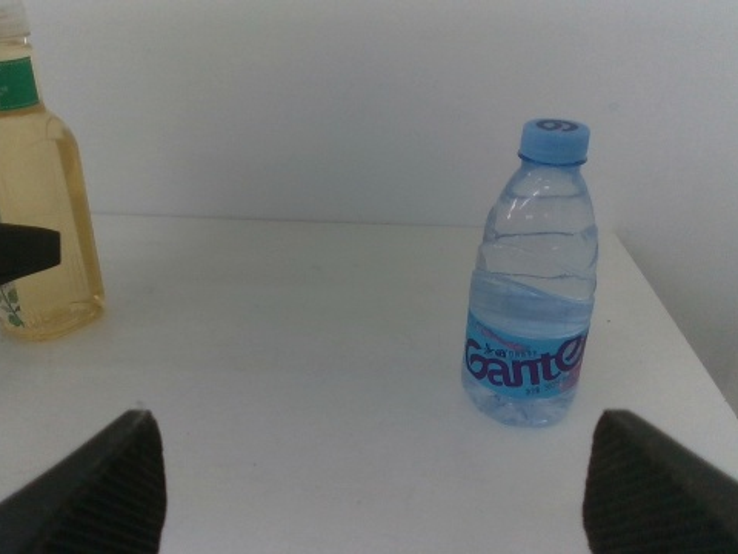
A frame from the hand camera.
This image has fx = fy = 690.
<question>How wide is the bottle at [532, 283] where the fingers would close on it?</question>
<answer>The bottle at [532, 283]: about 6.0 centimetres.</answer>
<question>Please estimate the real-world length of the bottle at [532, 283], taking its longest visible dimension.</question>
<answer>16.4 centimetres or so.</answer>
